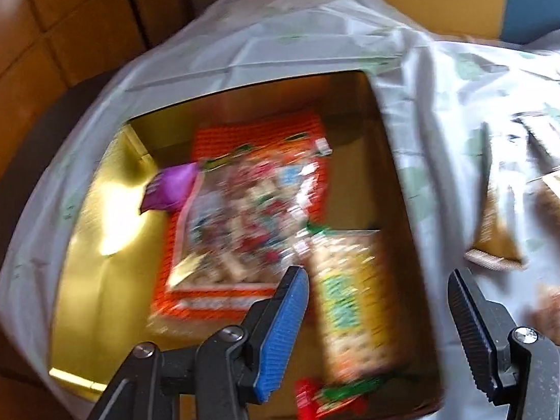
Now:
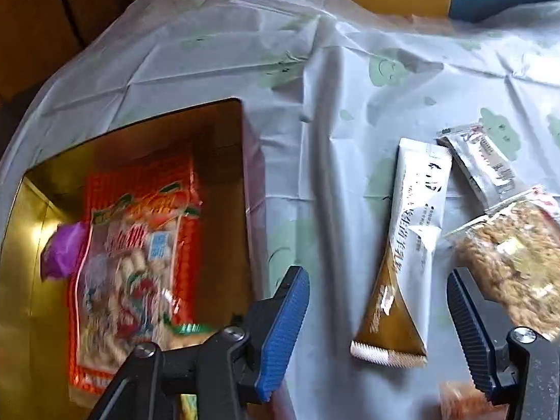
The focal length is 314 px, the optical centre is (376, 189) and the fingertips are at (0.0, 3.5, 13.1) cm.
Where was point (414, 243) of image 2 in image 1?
[507, 184]
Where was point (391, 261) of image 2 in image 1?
[492, 196]
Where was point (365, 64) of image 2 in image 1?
[452, 62]
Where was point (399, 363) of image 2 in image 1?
[505, 267]
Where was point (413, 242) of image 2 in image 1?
[507, 184]
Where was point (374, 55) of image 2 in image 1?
[456, 57]
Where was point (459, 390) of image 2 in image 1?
[554, 289]
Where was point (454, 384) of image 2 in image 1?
[549, 285]
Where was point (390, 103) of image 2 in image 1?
[473, 92]
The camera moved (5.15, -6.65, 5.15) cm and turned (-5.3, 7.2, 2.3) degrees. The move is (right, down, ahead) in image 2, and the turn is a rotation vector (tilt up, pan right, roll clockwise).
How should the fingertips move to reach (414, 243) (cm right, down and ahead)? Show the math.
Match in image 1: (507, 184)
Lens distortion: small
Without the rotation = (507, 184) rotated by (5.3, -7.2, -2.3) degrees = (463, 151)
Shift in y = 151 − 243 = -92 px
Pixels from centre = 151 − 189 = -38 px
Depth = (focal length × move down − pixels from centre × move ahead) / shift = (314 × (-6.65) − (-38) × 5.15) / (-92) = (-2088.1 − (-195.7)) / (-92) = -1892.4 / (-92) = 20.6 cm
Right of the camera = (x − centre x) × depth / focal length = (414 − 376) × 20.6 / 314 = 2.5 cm
Down from the camera = (y − centre y) × depth / focal length = (243 − 189) × 20.6 / 314 = 3.5 cm
Offset = (right, down, depth) − fingertips = (2.5, 3.5, 20.6) − (0.0, 3.5, 13.1) = (2.5, 0.0, 7.5) cm
Is that point where the fingertips would close? no
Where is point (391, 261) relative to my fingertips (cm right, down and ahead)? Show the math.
Match in image 1: (492, 196)
Lens distortion: small
Without the rotation = (492, 196) rotated by (5.3, -7.2, -2.3) degrees = (449, 163)
Shift in y = 163 − 261 = -98 px
Pixels from centre = 163 − 189 = -26 px
Depth = (focal length × move down − pixels from centre × move ahead) / shift = (314 × (-6.65) − (-26) × 5.15) / (-98) = (-2088.1 − (-133.9)) / (-98) = -1954.2 / (-98) = 19.9 cm
Right of the camera = (x − centre x) × depth / focal length = (391 − 376) × 19.9 / 314 = 1.0 cm
Down from the camera = (y − centre y) × depth / focal length = (261 − 189) × 19.9 / 314 = 4.6 cm
Offset = (right, down, depth) − fingertips = (1.0, 4.6, 19.9) − (0.0, 3.5, 13.1) = (1.0, 1.1, 6.8) cm
Is that point where the fingertips would close? no
